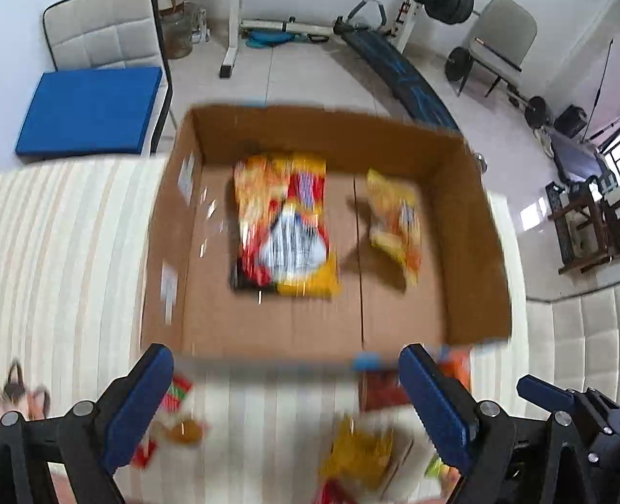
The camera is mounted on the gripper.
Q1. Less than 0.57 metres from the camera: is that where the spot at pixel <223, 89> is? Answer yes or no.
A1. no

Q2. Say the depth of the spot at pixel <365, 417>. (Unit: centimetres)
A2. around 29.6 centimetres

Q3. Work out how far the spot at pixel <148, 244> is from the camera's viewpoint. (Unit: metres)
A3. around 0.209 metres

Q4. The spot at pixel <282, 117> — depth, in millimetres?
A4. around 285 millimetres

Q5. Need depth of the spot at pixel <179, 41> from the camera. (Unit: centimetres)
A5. around 127.9 centimetres

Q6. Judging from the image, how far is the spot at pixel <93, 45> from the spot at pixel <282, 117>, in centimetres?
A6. around 81.1 centimetres

